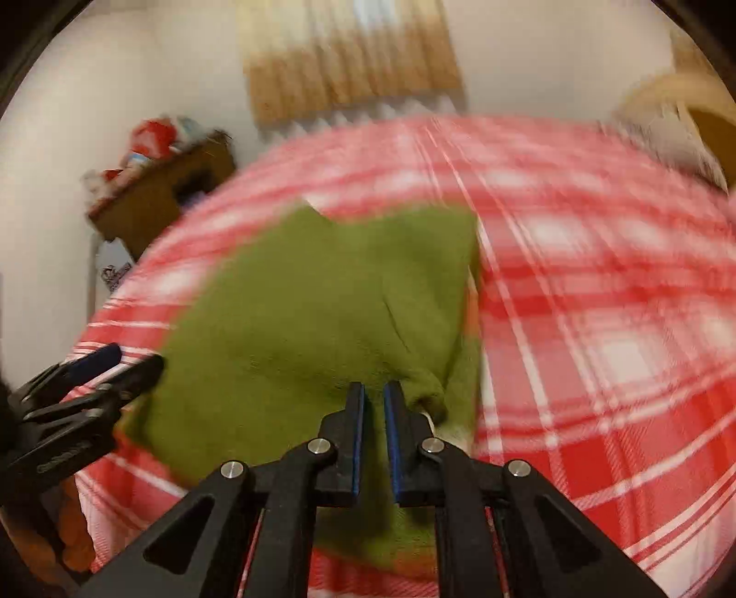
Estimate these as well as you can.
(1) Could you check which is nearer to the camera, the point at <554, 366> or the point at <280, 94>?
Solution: point at <554, 366>
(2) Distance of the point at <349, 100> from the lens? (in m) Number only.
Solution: 1.52
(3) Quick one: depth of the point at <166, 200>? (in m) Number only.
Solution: 1.25
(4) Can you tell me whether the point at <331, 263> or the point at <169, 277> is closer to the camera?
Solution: point at <331, 263>
